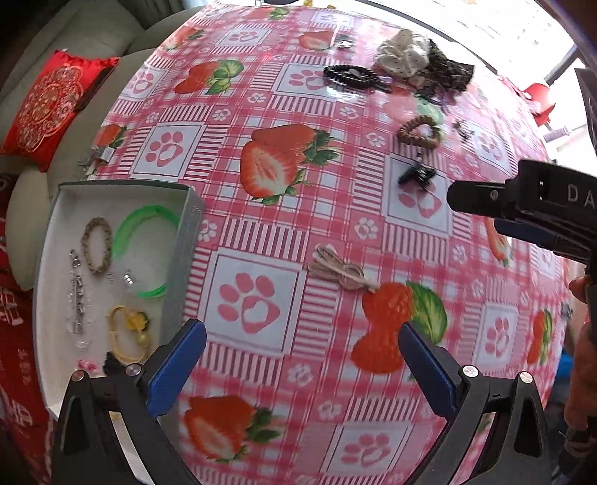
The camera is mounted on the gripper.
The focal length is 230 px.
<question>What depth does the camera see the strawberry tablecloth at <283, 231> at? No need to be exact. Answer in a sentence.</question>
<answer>It's roughly 0.18 meters from the lens.</answer>
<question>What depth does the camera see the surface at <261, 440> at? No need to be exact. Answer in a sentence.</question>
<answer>It's roughly 0.15 meters from the lens.</answer>
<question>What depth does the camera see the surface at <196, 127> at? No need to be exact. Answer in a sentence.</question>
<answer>It's roughly 0.19 meters from the lens.</answer>
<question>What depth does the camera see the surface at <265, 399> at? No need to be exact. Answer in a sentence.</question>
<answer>It's roughly 0.15 meters from the lens.</answer>
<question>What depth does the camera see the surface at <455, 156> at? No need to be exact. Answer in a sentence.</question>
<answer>It's roughly 0.20 meters from the lens.</answer>
